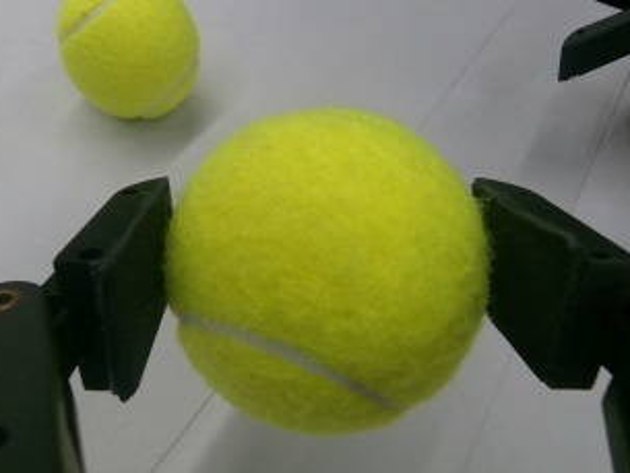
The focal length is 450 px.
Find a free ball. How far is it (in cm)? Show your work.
Location: (129, 52)
Edge pixels: (63, 59), (199, 59)
Apparent size = 199 - 63 = 136 px
Real size ≈ 6.1 cm
Distance = focal length × real size / apparent size = 450 × 6.1 / 136 = 20.2 cm
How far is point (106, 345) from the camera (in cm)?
7.8
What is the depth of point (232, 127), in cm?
24.2
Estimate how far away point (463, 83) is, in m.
0.285
